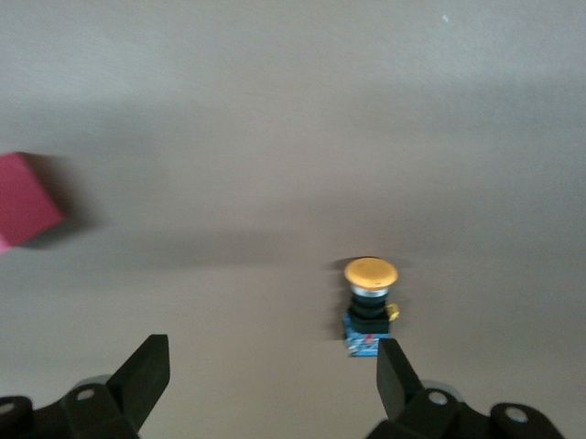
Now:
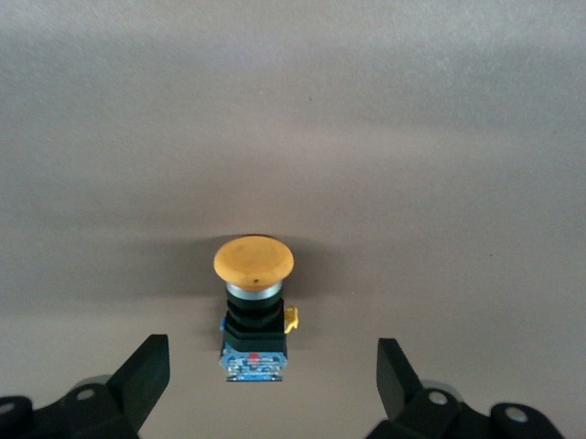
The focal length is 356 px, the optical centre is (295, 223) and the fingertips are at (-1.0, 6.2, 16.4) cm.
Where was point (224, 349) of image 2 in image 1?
[350, 332]
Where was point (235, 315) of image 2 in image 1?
[357, 307]
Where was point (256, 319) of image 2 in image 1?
[371, 311]
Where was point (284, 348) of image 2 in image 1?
[388, 332]
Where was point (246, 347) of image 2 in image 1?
[365, 330]
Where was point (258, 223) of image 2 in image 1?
[371, 250]
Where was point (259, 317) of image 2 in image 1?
[373, 309]
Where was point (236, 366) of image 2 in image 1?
[357, 344]
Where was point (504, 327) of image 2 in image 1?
[541, 319]
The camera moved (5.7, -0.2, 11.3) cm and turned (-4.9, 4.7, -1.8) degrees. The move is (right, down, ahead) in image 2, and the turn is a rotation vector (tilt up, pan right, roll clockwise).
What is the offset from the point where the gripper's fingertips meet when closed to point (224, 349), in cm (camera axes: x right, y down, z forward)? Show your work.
In image 1: (350, 332)
Lens distortion: small
With the camera's turn undone = (350, 332) rotated by (4.9, -4.7, 1.8) degrees = (317, 300)
Parallax in x = 317 - 224 = 93 px
Pixels from centre = 317 - 295 = 22 px
Depth = (focal length * move right - pixels from centre * move ahead) / parallax = (356 * 5.7 - 22 * 11.3) / 93 = (2029.2 - 248.6) / 93 = 1780.6 / 93 = 19.1 cm
Right of the camera = (x - centre x) * depth / focal length = (224 - 295) * 19.1 / 356 = -3.8 cm
Down from the camera = (y - centre y) * depth / focal length = (349 - 223) * 19.1 / 356 = 6.8 cm
Offset = (right, down, depth) - fingertips = (-3.8, 6.8, 19.1) - (-1.0, 6.2, 16.4) = (-2.8, 0.6, 2.7) cm
Would the fingertips close on that exact spot? no
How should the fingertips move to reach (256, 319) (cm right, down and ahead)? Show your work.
In image 1: (371, 311)
Lens distortion: small
With the camera's turn undone = (371, 311) rotated by (4.9, -4.7, 1.8) degrees = (338, 280)
Parallax in x = 338 - 256 = 82 px
Pixels from centre = 338 - 295 = 43 px
Depth = (focal length * move right - pixels from centre * move ahead) / parallax = (356 * 5.7 - 43 * 11.3) / 82 = (2029.2 - 485.9) / 82 = 1543.3 / 82 = 18.8 cm
Right of the camera = (x - centre x) * depth / focal length = (256 - 295) * 18.8 / 356 = -2.1 cm
Down from the camera = (y - centre y) * depth / focal length = (319 - 223) * 18.8 / 356 = 5.1 cm
Offset = (right, down, depth) - fingertips = (-2.1, 5.1, 18.8) - (-1.0, 6.2, 16.4) = (-1.1, -1.1, 2.4) cm
Would the fingertips close on that exact spot? no
